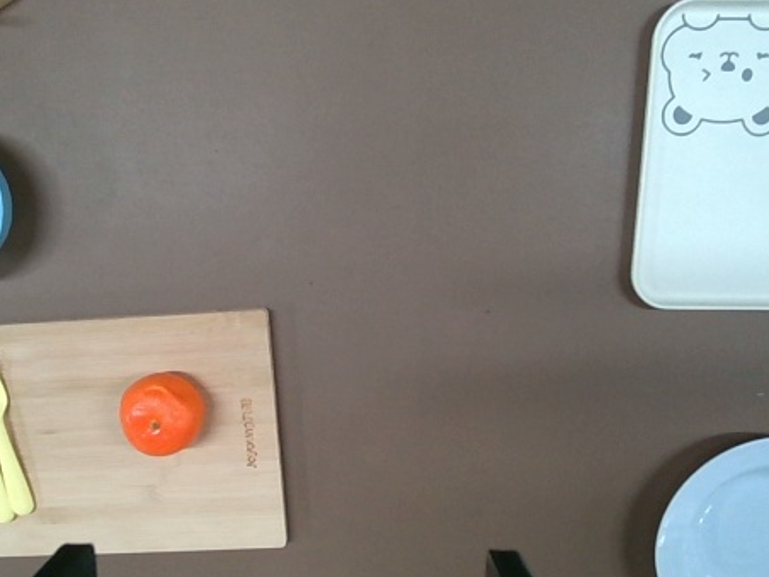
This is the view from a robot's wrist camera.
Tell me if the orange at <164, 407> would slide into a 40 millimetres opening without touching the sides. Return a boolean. False
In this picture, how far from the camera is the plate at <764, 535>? 649 millimetres.
